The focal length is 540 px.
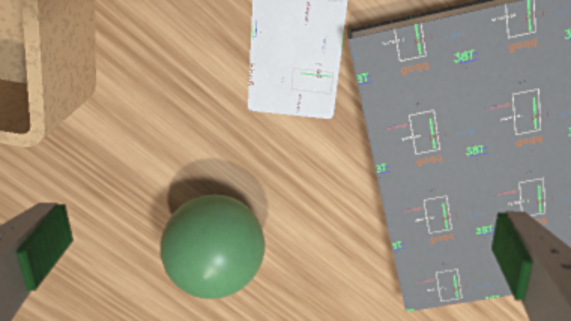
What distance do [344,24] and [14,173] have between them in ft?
0.80

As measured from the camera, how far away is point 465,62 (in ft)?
0.97

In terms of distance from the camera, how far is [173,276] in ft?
1.09

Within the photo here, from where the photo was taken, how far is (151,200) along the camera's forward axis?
38.1 cm

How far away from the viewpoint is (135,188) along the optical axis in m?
0.38

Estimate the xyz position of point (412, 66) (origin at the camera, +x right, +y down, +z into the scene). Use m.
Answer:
(0.071, -0.053, 0.300)

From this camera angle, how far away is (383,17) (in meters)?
0.31

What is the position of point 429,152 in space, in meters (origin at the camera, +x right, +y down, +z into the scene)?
(0.087, -0.005, 0.324)

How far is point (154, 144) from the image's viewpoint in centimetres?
36.1

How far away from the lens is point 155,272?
41.1 cm

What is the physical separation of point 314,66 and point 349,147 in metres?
0.06

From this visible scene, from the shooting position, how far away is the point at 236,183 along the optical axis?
1.213ft
